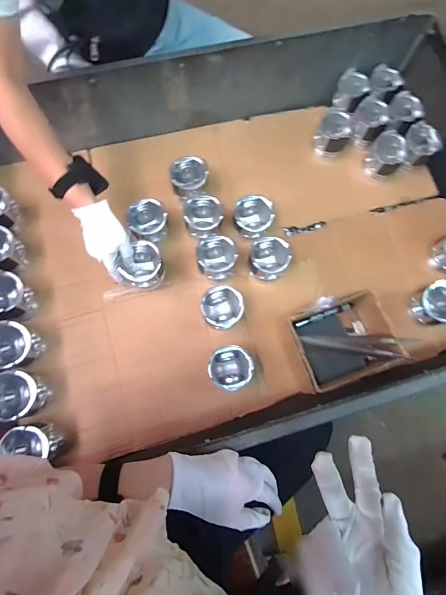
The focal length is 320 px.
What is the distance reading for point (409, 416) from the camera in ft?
4.071

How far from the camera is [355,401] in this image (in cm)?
49.3

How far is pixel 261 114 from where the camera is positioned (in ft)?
2.663

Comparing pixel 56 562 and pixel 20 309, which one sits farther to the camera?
pixel 20 309

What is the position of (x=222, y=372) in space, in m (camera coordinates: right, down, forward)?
(-0.001, 0.151, 0.652)

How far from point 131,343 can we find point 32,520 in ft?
1.569

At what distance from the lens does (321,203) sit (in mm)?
775

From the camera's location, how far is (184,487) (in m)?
0.372

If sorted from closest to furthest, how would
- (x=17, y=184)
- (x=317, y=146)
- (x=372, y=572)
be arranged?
1. (x=372, y=572)
2. (x=17, y=184)
3. (x=317, y=146)

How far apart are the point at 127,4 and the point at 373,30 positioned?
51.3 cm

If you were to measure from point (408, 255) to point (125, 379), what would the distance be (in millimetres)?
701

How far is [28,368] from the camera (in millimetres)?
631

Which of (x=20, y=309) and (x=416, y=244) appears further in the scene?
(x=416, y=244)

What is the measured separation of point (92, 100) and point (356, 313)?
28.23 inches

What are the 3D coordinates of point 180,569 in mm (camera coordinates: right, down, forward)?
(-37, 236, 281)

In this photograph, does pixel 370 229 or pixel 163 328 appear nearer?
pixel 163 328

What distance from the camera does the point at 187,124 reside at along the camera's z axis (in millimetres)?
801

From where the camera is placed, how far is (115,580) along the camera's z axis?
0.216 metres

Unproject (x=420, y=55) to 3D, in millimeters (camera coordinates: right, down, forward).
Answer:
(461, -565, 755)

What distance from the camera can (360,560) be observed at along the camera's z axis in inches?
10.99

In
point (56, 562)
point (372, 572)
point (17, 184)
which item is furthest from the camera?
point (17, 184)

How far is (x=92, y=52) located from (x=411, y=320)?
2.757ft

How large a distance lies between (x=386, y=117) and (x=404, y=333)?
0.507 metres
